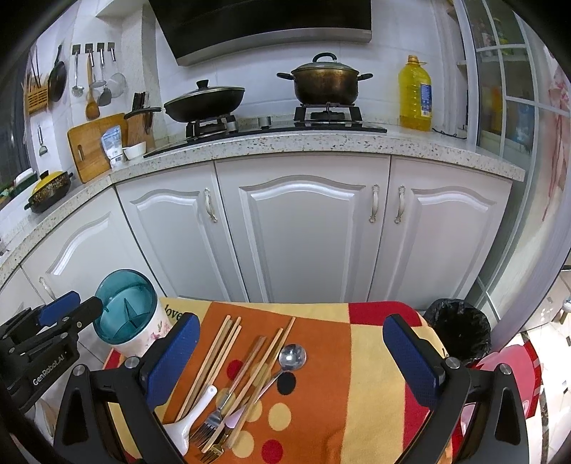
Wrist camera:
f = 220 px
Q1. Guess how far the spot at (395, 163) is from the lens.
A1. About 45.4 centimetres.

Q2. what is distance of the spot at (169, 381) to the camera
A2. Looks like 7.0 centimetres.

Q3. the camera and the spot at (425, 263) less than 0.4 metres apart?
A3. No

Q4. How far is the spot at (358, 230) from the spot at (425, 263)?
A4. About 26.9 centimetres, straight-line.

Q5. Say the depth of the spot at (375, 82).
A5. 71.7 centimetres, roughly.

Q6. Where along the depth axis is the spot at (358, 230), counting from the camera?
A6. 58.6 centimetres from the camera.

